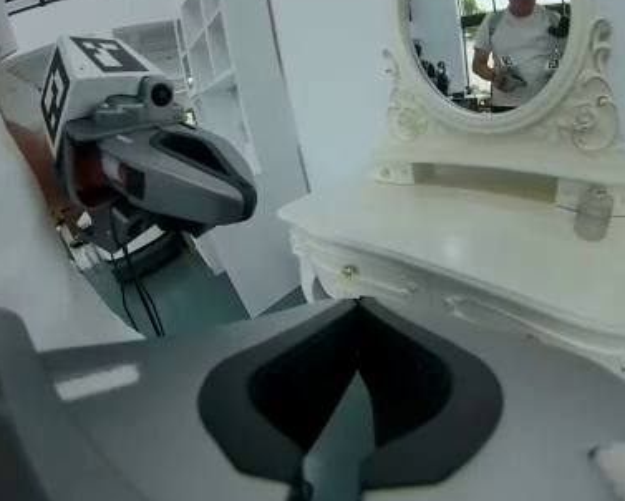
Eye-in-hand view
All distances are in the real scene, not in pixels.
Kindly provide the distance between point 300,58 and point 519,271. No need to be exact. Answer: 1.22 m
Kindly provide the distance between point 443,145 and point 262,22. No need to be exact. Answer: 1.14 m
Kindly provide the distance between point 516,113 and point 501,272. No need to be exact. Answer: 0.43 m
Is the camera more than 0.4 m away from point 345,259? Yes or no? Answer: Yes
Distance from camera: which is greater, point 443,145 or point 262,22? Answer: Point 262,22
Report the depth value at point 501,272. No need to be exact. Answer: 0.37 m
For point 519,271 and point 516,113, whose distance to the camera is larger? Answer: Point 516,113
